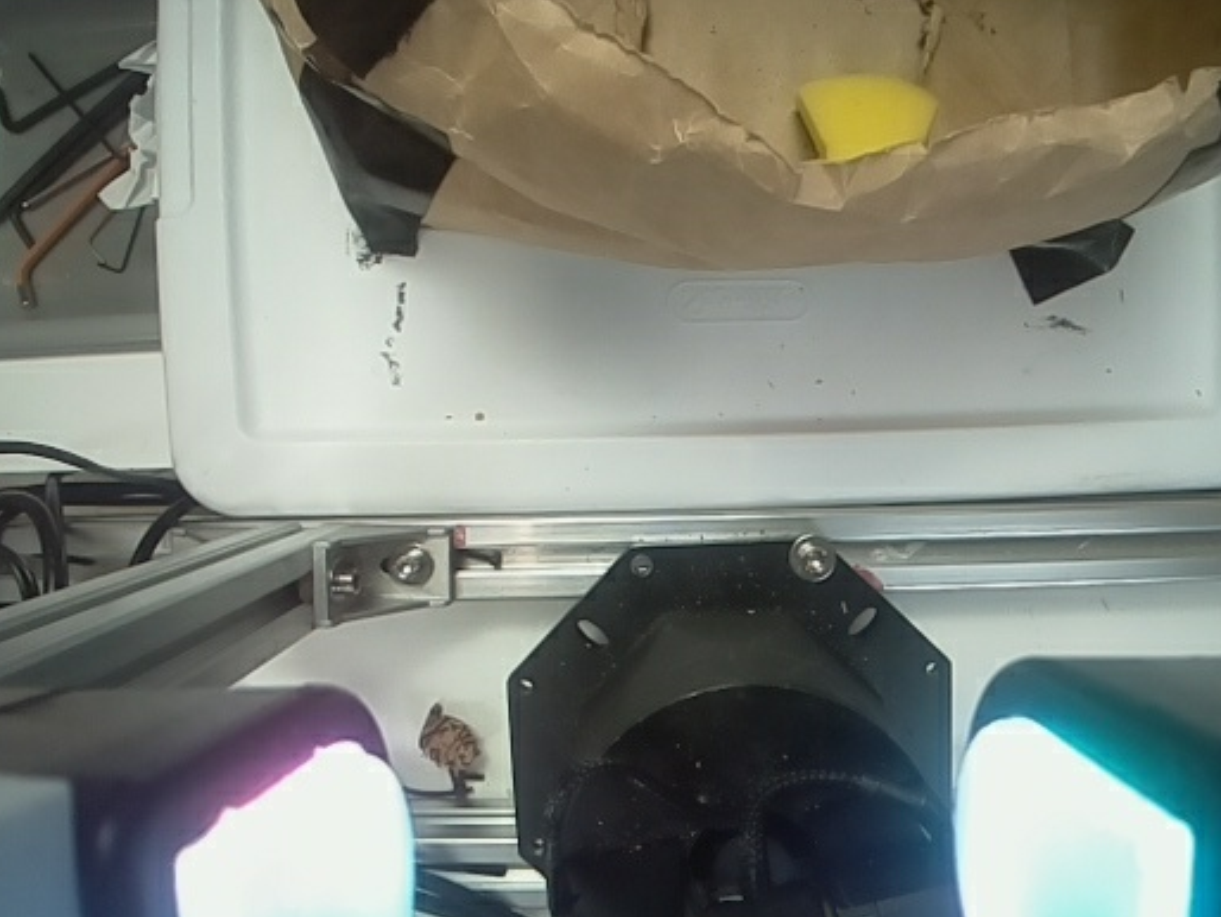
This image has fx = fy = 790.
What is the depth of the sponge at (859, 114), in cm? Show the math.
True size ≈ 4.2 cm
Edge pixels: (806, 126), (934, 98)
Apparent size = √((934 - 806)² + (126 - 98)²) = 131 px
Depth = focal length × true size / apparent size = 790 × 4.2 / 131 = 25.3 cm
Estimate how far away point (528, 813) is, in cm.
27.5
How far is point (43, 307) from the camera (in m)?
0.355
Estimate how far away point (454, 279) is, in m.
0.284
